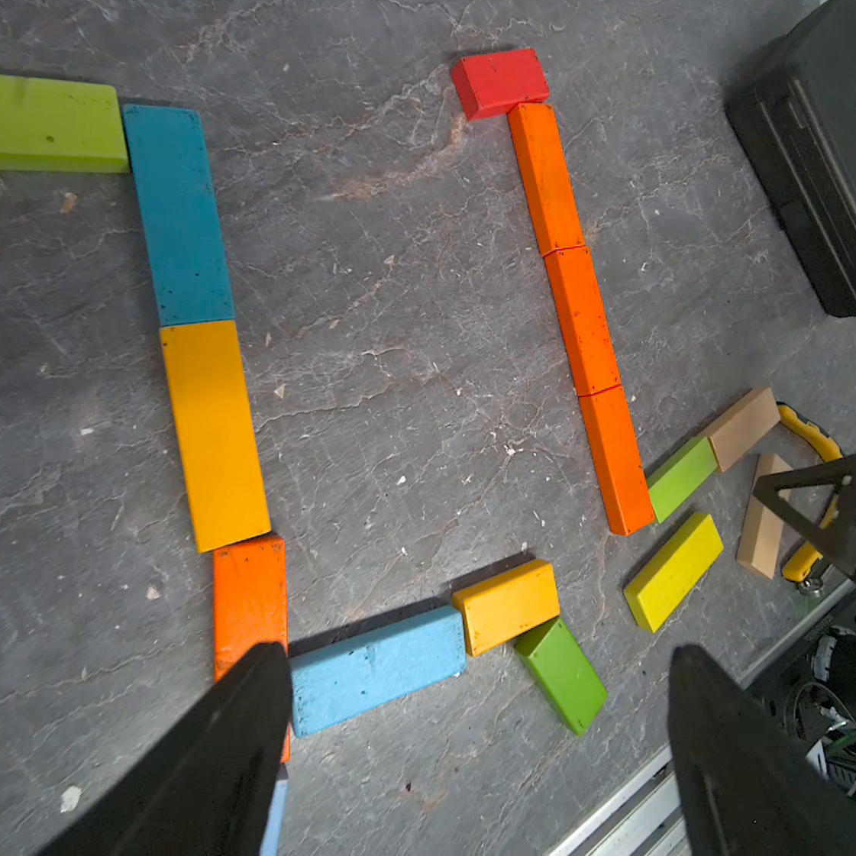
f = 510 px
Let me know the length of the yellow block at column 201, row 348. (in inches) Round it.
4
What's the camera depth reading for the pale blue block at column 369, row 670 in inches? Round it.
10
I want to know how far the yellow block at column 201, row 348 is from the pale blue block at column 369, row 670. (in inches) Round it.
6
